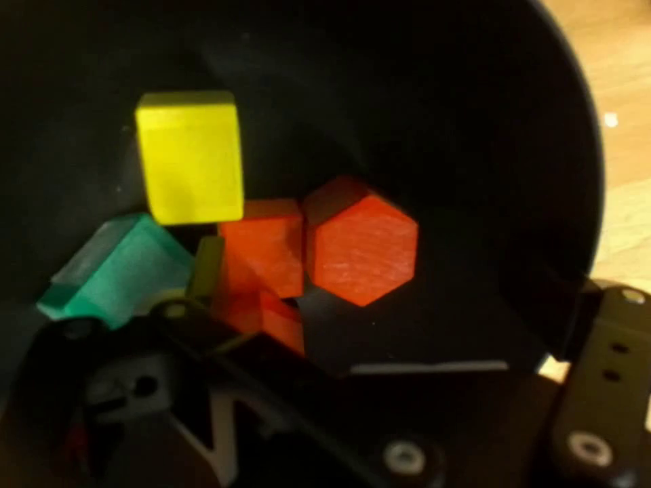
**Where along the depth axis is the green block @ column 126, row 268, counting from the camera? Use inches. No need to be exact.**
6 inches

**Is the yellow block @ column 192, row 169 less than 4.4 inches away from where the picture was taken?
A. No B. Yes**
A. No

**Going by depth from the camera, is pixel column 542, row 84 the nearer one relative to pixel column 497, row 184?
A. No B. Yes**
B. Yes

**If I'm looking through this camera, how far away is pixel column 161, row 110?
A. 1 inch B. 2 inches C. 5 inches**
C. 5 inches

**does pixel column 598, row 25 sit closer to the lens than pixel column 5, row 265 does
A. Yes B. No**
B. No

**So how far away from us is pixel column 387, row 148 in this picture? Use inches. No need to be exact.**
7 inches

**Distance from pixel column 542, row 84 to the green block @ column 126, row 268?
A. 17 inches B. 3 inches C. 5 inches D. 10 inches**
C. 5 inches

